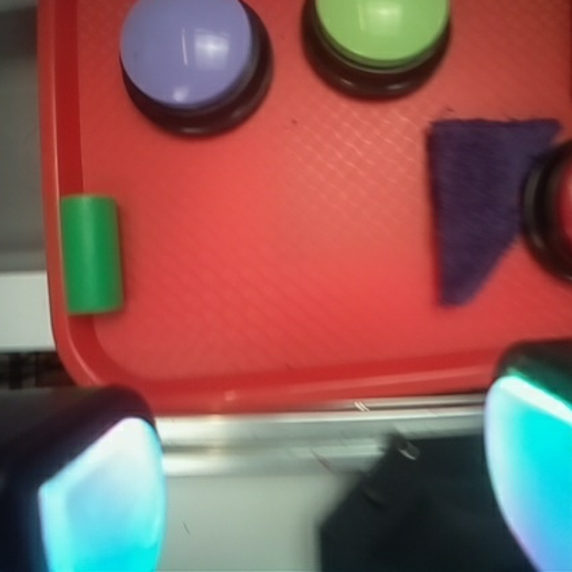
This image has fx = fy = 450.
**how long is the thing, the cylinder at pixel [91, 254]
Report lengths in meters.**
0.061

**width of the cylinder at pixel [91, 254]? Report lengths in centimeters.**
2.9

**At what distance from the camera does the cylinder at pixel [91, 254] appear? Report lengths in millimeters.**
229

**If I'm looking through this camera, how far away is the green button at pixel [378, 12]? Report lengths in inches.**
9.0

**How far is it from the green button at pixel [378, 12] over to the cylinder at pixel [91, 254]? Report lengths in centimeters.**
19.5

